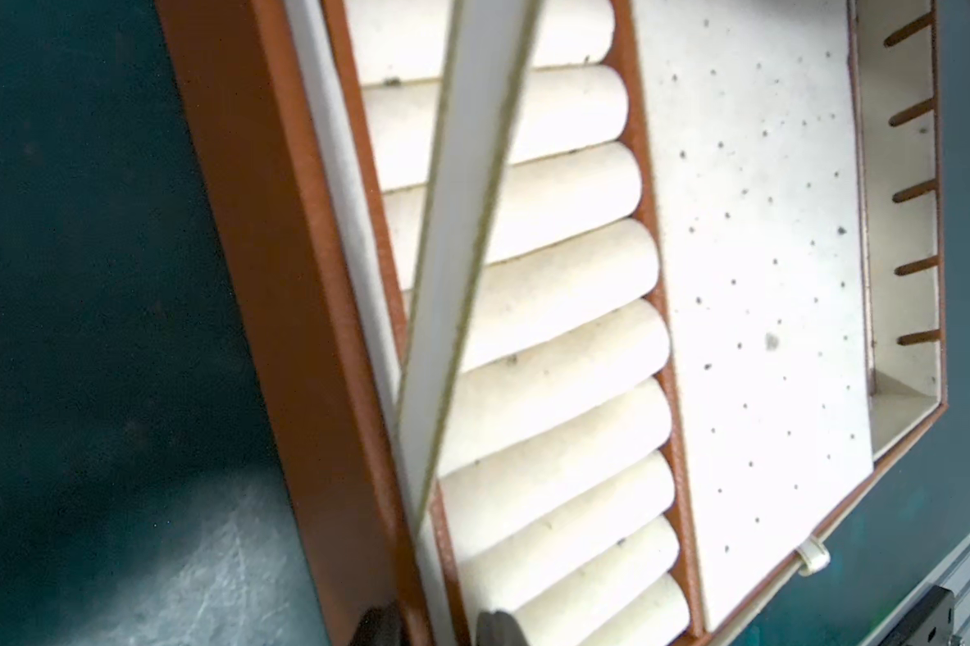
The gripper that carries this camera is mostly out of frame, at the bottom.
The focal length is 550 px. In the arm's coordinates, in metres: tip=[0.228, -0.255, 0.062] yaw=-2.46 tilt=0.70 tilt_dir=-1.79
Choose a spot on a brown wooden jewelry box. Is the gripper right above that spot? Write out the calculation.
Brown wooden jewelry box: pixel (286, 238)
Where the gripper would land: (444, 643)
Gap right in the image ≈ -0.025 m
Gap up in the image ≈ 0.064 m
Image right, in the arm's axes = (cos(yaw), sin(yaw)) = (cos(-2.46), sin(-2.46)) = (-0.777, -0.630)
Image up, in the arm's axes = (-sin(yaw), cos(yaw)) = (0.630, -0.777)
Move = gap right · image right + gap up · image up = -0.025 · (-0.777, -0.630) + 0.064 · (0.630, -0.777) = (0.060, -0.034) m
Target = tip + move = (0.228, -0.255) + (0.060, -0.034) = (0.288, -0.289) m
Distance to move = √(0.060² + (-0.034)²) = 0.069 m
Lined up (within 0.02 m)? 0.069 ≥ 0.02, so no
